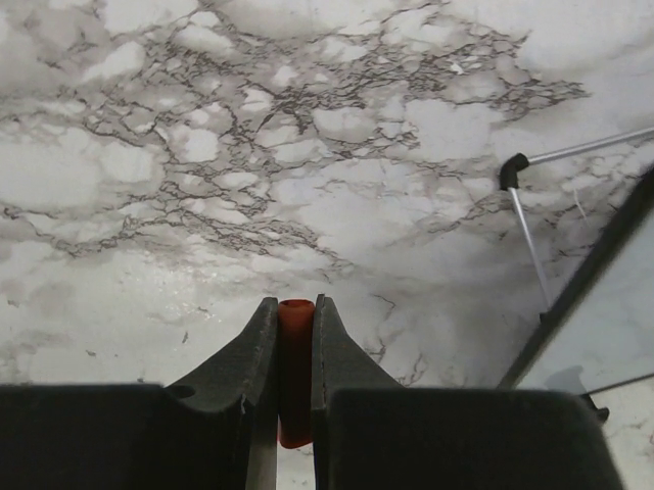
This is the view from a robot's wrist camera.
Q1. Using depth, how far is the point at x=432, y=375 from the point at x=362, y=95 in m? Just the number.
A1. 0.180

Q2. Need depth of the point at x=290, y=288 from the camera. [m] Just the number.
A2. 0.268

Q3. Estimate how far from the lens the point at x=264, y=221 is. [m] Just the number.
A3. 0.270

